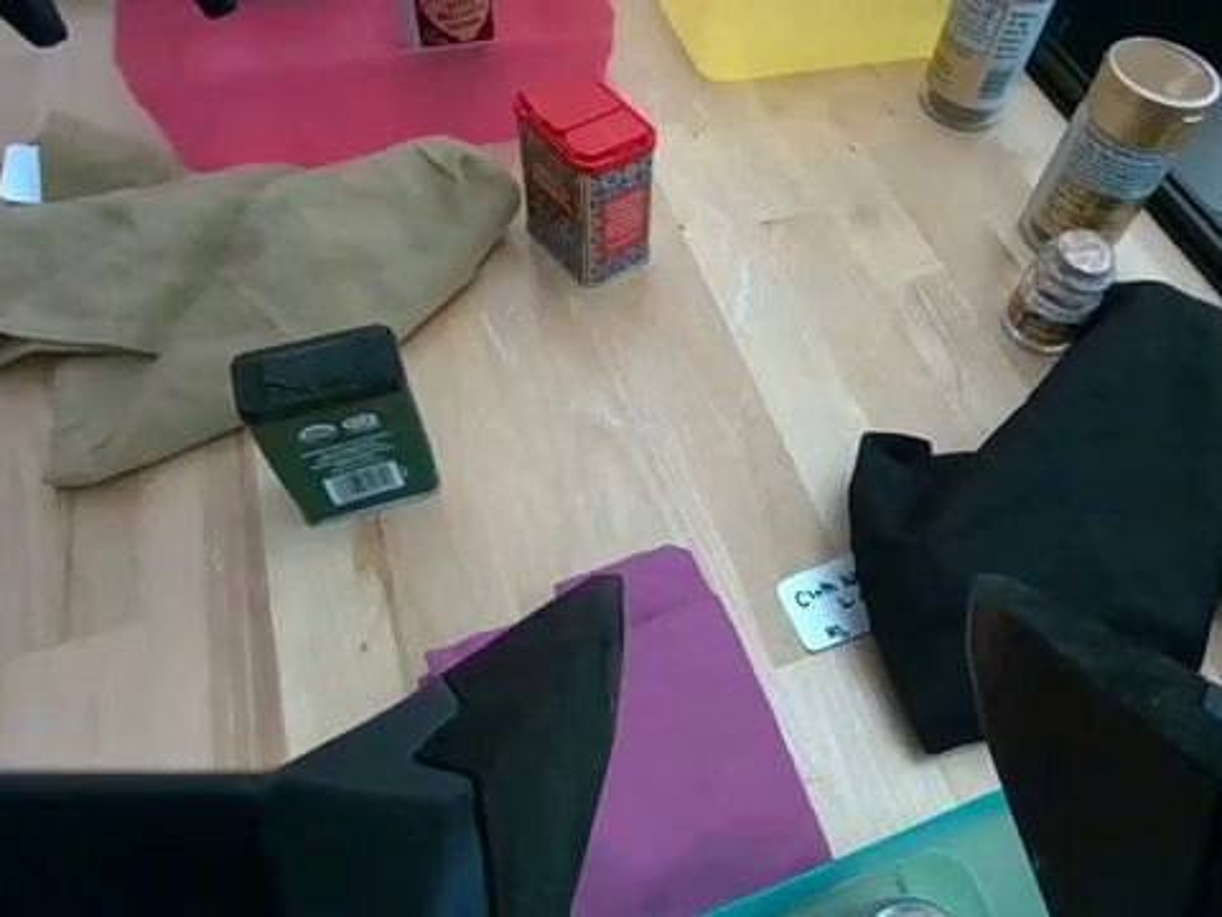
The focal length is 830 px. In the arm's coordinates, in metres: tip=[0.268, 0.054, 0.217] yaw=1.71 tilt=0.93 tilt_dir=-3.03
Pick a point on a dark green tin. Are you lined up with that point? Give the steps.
Dark green tin: pixel (319, 390)
Where the gripper would land if lowered vertically: (727, 833)
Offset right in the image ~ -0.149 m
Offset up in the image ~ 0.135 m
Image right, in the arm's axes = (cos(yaw), sin(yaw)) = (cos(1.71), sin(1.71)) = (-0.139, 0.990)
Image up, in the arm's axes = (-sin(yaw), cos(yaw)) = (-0.990, -0.139)
Move = offset right * image right + offset up * image up = -0.149 * (-0.139, 0.990) + 0.135 * (-0.990, -0.139) = (-0.113, -0.166) m
New position = tip + move = (0.268, 0.054) + (-0.113, -0.166) = (0.155, -0.112) m
Length of the move = sqrt((-0.113)**2 + (-0.166)**2) = 0.201 m
Lined up (within 0.02 m)? 0.201 >= 0.02, so no
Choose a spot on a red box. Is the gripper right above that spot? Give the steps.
Red box: pixel (586, 131)
Where the gripper would land if lowered vertically: (727, 833)
Offset right in the image ~ -0.068 m
Offset up in the image ~ 0.294 m
Image right, in the arm's axes = (cos(yaw), sin(yaw)) = (cos(1.71), sin(1.71)) = (-0.139, 0.990)
Image up, in the arm's axes = (-sin(yaw), cos(yaw)) = (-0.990, -0.139)
Move = offset right * image right + offset up * image up = -0.068 * (-0.139, 0.990) + 0.294 * (-0.990, -0.139) = (-0.282, -0.108) m
New position = tip + move = (0.268, 0.054) + (-0.282, -0.108) = (-0.014, -0.054) m
Length of the move = sqrt((-0.282)**2 + (-0.108)**2) = 0.302 m
Lined up (within 0.02 m)? 0.302 >= 0.02, so no
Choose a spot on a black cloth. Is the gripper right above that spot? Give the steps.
Black cloth: pixel (1146, 497)
Where the gripper would land if lowered vertically: (727, 833)
Offset right in the image ~ 0.187 m
Offset up in the image ~ 0.140 m
Image right, in the arm's axes = (cos(yaw), sin(yaw)) = (cos(1.71), sin(1.71)) = (-0.139, 0.990)
Image up, in the arm's axes = (-sin(yaw), cos(yaw)) = (-0.990, -0.139)
Move = offset right * image right + offset up * image up = 0.187 * (-0.139, 0.990) + 0.140 * (-0.990, -0.139) = (-0.165, 0.166) m
New position = tip + move = (0.268, 0.054) + (-0.165, 0.166) = (0.103, 0.220) m
Length of the move = sqrt((-0.165)**2 + 0.166**2) = 0.234 m
Lined up (within 0.02 m)? 0.234 >= 0.02, so no
